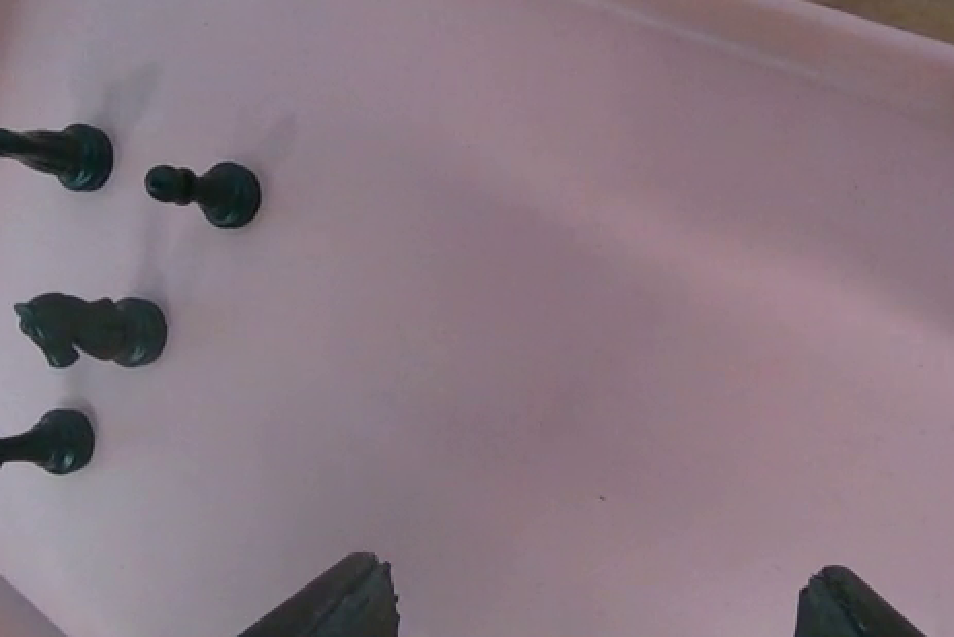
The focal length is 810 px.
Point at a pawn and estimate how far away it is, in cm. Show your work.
Position in the image: (225, 192)
Opposite edges: (160, 165), (258, 209)
Size in pixels = √((258 − 160)² + (209 − 165)²) = 107 px
Real size ≈ 2.3 cm
Depth = focal length × real size ÷ size in pixels = 810 × 2.3 ÷ 107 = 17.4 cm
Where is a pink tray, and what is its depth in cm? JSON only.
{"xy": [656, 289], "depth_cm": 15.4}
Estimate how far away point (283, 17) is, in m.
0.19
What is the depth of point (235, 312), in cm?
19.5
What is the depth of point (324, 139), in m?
0.18
